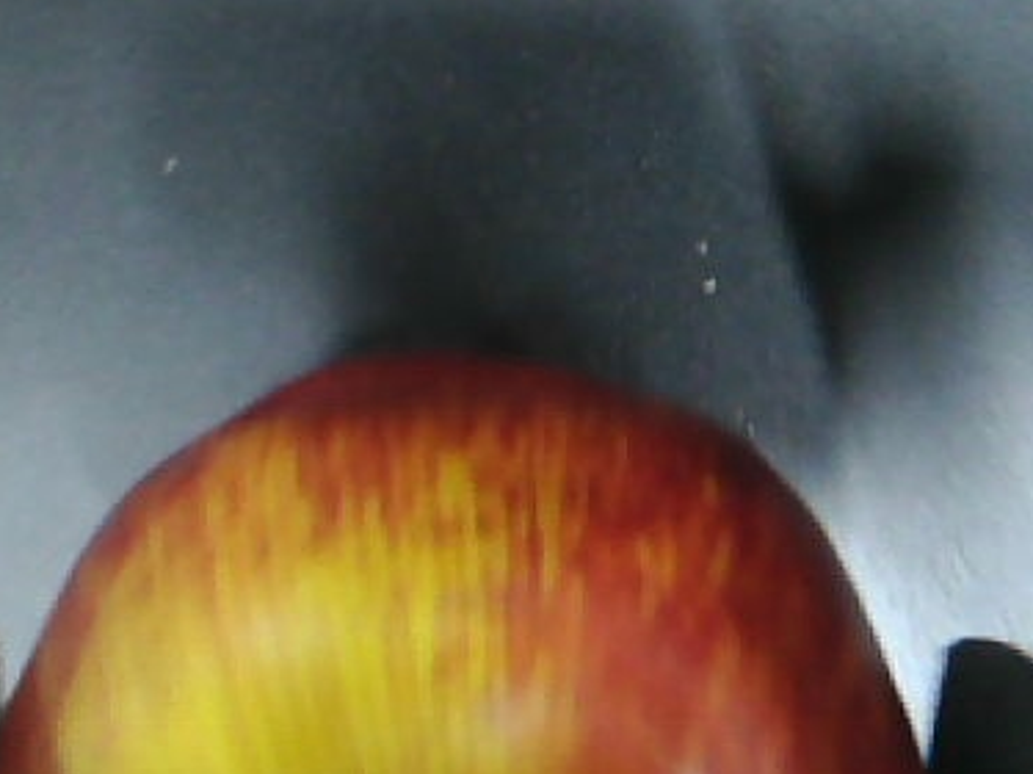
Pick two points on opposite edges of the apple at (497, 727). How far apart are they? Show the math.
True span ≈ 6.6 cm
Opposite edges: (4, 727), (907, 727)
Span in the image = 907 − 4 = 903 px
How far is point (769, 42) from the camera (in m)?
0.15
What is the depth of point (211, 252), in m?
0.16
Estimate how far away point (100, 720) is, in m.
0.09
